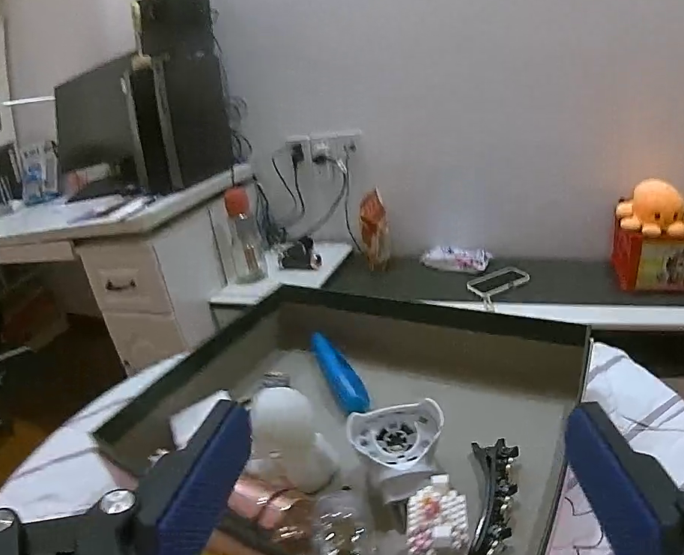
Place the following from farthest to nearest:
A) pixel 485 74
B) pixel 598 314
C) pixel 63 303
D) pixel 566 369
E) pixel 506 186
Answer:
pixel 63 303 > pixel 506 186 > pixel 485 74 > pixel 598 314 > pixel 566 369

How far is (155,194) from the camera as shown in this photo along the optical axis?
122.3 centimetres

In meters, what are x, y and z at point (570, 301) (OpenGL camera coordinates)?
(0.552, -0.058, -1.024)

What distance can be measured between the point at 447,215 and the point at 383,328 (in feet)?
3.32

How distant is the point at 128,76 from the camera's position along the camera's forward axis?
109.2 centimetres

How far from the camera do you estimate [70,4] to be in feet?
4.81

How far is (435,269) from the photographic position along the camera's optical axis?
1.30m

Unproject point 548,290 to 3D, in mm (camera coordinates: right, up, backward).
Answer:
(520, -34, -1091)

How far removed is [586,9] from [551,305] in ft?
2.64

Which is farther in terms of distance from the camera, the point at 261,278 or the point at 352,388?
the point at 261,278

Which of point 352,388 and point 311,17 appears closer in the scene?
point 352,388

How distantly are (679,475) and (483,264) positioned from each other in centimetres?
106.5

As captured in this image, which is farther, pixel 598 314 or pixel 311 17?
pixel 311 17

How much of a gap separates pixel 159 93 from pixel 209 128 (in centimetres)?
21.3

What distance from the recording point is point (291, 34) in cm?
125.7

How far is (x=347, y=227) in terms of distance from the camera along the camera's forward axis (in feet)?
4.77

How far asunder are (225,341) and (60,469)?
0.620 feet

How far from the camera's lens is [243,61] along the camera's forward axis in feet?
4.41

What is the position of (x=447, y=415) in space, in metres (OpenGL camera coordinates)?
(0.076, -0.101, -0.322)

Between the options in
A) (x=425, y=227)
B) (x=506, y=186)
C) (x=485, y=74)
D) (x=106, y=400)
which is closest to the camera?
(x=106, y=400)

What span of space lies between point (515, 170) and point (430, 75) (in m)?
0.36

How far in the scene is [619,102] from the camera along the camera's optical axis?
1.02m

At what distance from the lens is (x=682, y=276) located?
3.092 feet
